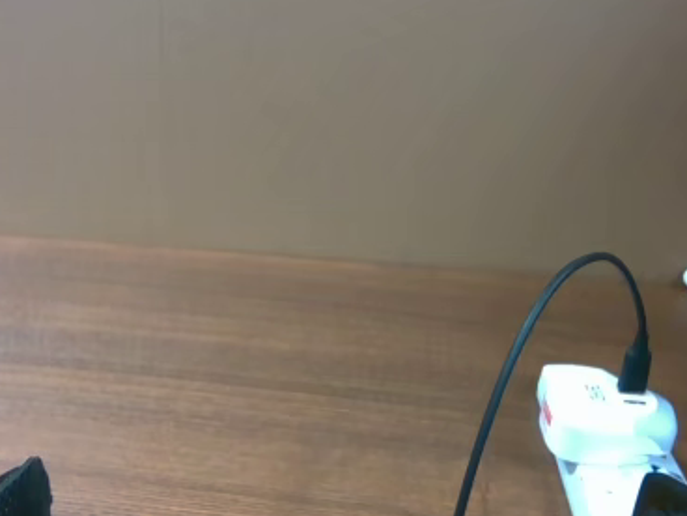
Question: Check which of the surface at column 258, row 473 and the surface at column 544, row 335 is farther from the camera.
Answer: surface at column 544, row 335

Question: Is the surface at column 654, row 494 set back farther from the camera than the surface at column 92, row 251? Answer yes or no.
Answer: no

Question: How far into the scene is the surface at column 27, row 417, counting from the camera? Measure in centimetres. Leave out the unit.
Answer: 38.3

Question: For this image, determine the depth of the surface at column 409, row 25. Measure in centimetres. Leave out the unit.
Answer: 53.4

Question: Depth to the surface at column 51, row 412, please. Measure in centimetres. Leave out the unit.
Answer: 39.0

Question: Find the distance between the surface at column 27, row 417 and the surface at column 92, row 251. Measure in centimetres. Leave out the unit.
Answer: 26.2

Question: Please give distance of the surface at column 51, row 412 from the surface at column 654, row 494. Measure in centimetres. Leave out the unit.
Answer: 38.9

